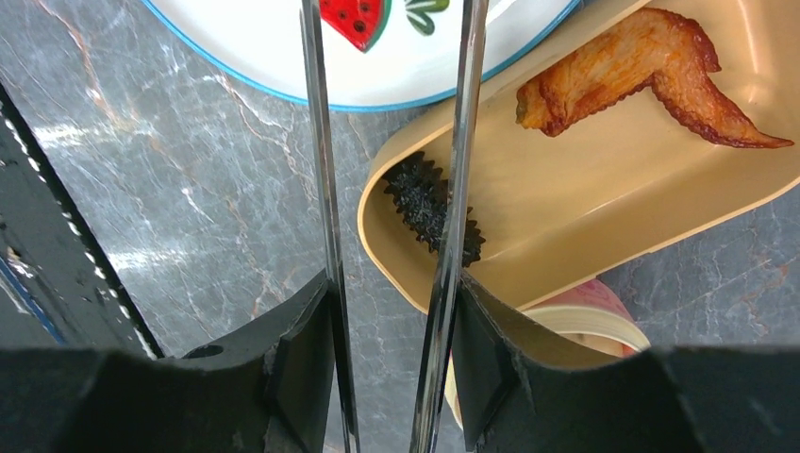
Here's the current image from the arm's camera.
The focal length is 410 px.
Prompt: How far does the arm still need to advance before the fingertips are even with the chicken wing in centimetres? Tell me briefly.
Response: Roughly 7.2 cm.

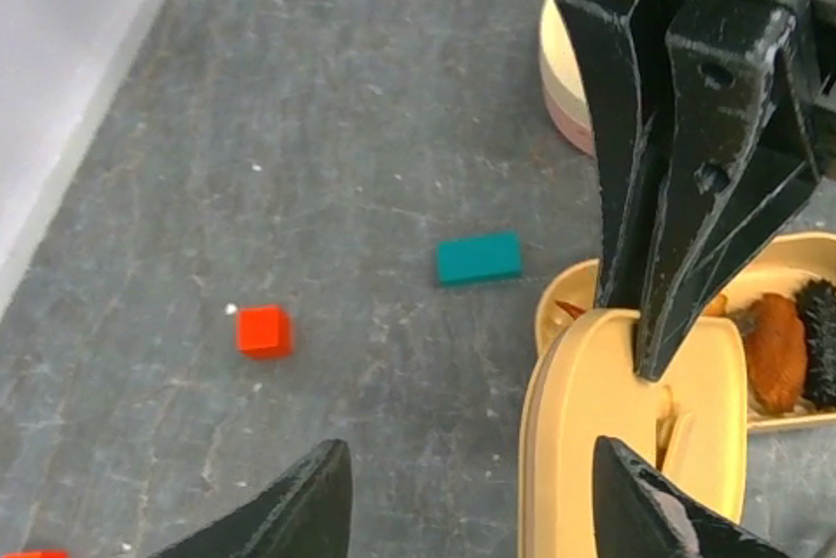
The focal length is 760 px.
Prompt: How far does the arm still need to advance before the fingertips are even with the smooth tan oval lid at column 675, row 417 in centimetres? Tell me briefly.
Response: Roughly 6.9 cm.

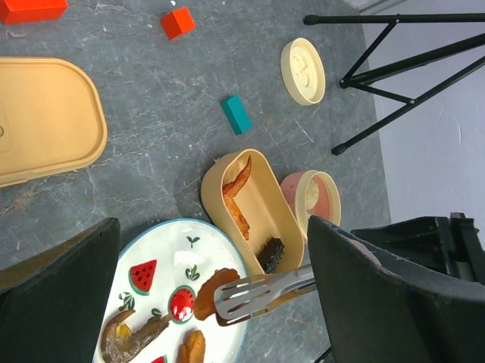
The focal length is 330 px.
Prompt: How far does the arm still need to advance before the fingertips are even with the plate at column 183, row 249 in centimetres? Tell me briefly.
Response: Roughly 9.6 cm.

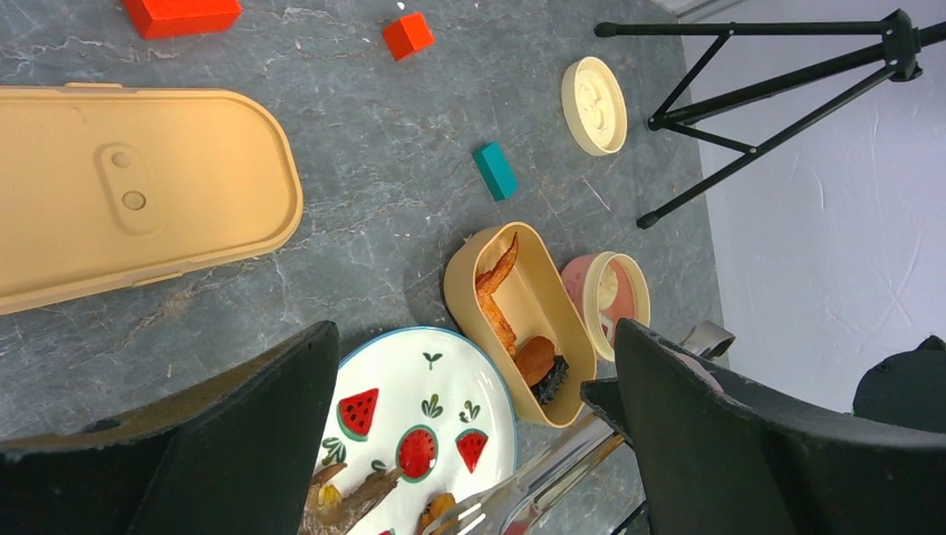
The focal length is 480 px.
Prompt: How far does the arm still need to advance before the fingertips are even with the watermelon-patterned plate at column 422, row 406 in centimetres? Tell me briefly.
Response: Roughly 7.2 cm.

